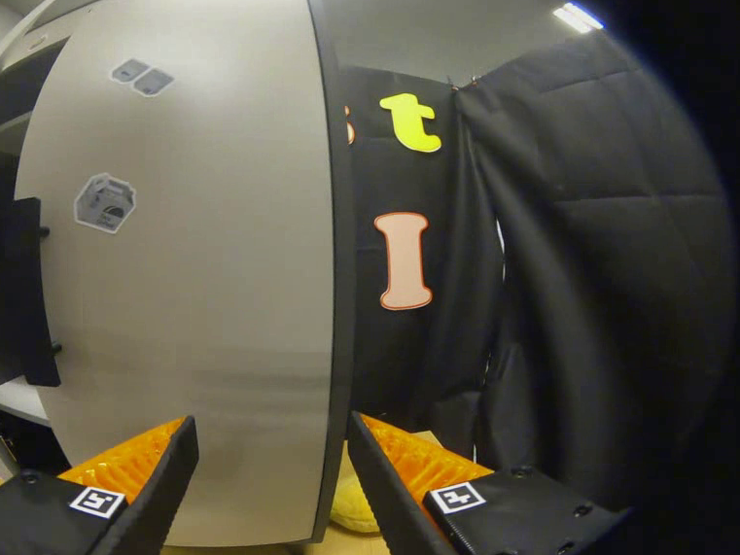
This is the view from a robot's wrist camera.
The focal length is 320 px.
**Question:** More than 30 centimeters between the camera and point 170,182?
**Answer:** No.

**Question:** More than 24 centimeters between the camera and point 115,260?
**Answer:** No.

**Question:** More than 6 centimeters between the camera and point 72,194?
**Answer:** Yes.

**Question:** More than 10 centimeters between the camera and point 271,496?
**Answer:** Yes.

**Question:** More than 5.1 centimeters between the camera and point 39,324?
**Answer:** Yes.

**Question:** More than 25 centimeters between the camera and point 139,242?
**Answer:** No.

